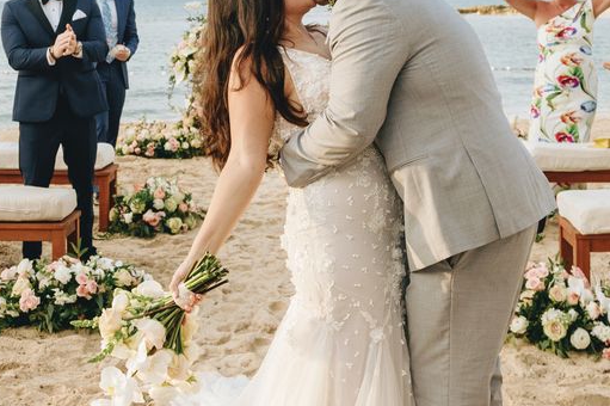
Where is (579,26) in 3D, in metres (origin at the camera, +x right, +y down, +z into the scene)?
(2.26, -1.45, 8.09)

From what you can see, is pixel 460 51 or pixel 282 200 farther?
pixel 282 200

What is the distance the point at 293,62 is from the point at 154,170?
8.60 meters

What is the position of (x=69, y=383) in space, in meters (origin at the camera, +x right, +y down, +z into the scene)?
(-1.20, 0.92, 5.12)

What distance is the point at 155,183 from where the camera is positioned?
8.56 meters

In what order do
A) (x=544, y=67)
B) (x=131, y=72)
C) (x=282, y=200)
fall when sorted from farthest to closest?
(x=131, y=72), (x=282, y=200), (x=544, y=67)

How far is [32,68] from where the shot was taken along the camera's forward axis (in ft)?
22.1

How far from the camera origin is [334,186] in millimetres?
3098

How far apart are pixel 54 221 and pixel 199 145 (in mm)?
5797

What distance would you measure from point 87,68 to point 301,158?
421 cm

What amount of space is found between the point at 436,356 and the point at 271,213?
6184 mm

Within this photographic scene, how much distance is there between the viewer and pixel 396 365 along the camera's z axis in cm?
314

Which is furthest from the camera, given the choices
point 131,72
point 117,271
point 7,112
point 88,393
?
point 131,72

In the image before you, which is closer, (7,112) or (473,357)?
(473,357)

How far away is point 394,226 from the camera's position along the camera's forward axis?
316cm

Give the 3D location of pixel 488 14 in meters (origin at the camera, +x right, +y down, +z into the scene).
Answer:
(12.63, -12.93, 67.52)

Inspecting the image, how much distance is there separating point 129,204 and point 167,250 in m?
0.76

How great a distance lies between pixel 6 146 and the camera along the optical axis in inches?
325

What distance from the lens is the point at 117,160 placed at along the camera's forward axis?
39.6 feet

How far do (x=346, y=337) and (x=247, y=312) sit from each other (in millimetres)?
3217

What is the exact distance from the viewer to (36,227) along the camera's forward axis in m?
6.24

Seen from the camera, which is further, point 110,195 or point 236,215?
point 110,195

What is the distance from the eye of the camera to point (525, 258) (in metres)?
3.12
